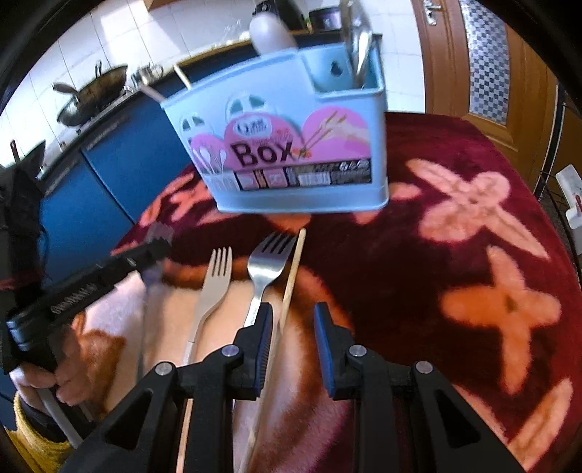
### So how far away from us is the chopstick at (291, 280) in this picture?
14.5 cm

### Is the steel fork at (267, 262) farther from the camera than pixel (454, 358), or is it the other way around?
the steel fork at (267, 262)

### the camera and pixel (241, 433) less than 6 cm apart? Write 1 for yes and 0 for no.
0

### How far is pixel (207, 244) from where the picture was taken?
20.5 cm

